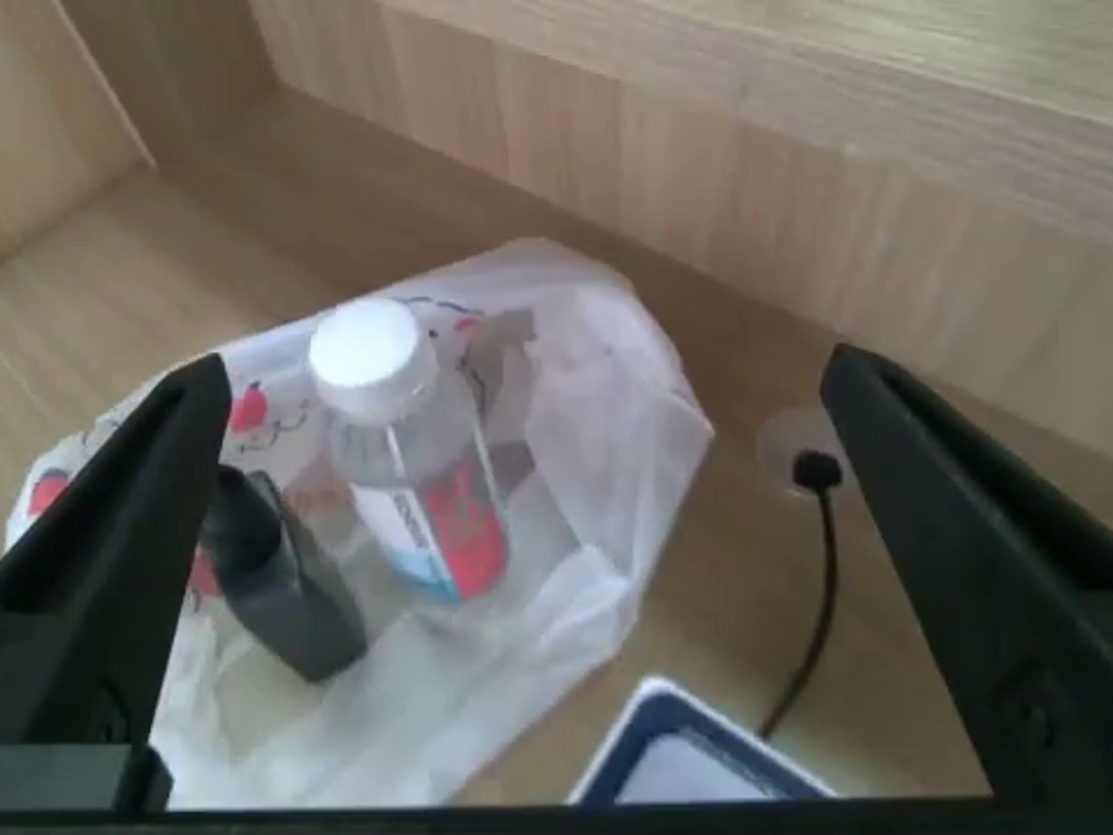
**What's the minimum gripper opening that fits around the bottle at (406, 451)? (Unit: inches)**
2.1

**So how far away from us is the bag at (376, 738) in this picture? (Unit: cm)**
34.0

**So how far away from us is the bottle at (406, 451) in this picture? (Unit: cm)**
26.4

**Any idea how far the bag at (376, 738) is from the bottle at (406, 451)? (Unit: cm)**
15.4

